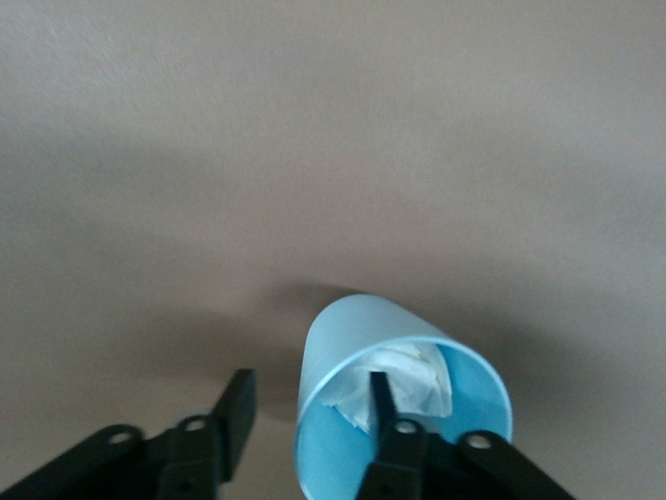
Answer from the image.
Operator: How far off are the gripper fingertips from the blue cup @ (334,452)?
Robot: It's 0.022 metres.
